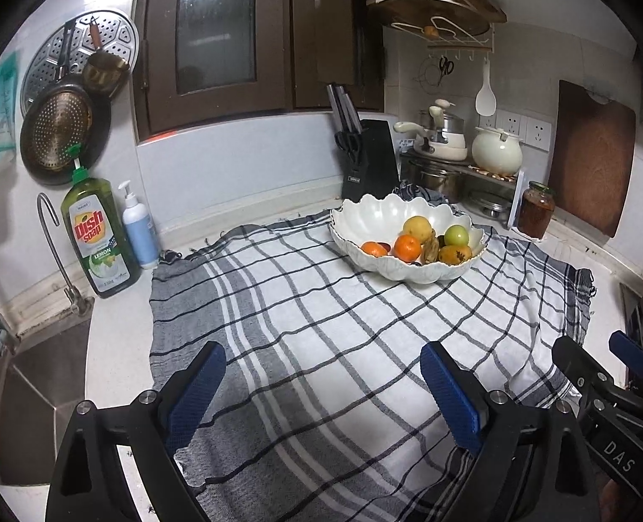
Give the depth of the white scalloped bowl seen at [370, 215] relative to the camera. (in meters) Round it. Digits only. 0.54
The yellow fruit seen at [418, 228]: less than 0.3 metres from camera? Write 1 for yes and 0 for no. 0
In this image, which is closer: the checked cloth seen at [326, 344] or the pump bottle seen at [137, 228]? checked cloth
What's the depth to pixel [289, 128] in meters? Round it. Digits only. 0.58
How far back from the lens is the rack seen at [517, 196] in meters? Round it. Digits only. 0.51
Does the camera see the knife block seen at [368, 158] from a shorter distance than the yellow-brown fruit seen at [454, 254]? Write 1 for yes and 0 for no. 0
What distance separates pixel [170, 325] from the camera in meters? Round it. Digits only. 0.32
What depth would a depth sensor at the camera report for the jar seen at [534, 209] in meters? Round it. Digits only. 0.50
